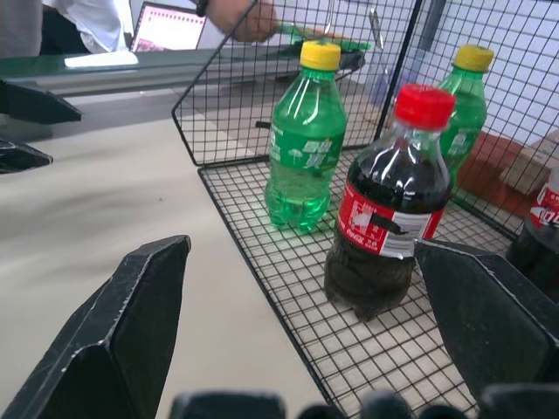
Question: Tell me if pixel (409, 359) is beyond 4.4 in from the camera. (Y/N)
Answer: Y

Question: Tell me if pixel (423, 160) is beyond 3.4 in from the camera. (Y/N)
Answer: Y

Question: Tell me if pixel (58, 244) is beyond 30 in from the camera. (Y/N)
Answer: N

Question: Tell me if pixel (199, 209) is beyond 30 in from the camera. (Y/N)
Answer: N

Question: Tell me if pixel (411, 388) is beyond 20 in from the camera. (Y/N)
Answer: N

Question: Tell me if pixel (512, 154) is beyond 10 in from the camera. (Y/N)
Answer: Y

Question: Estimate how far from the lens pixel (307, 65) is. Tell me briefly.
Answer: 10.8 in.

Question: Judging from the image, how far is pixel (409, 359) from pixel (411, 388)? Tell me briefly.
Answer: Around 0.8 in.

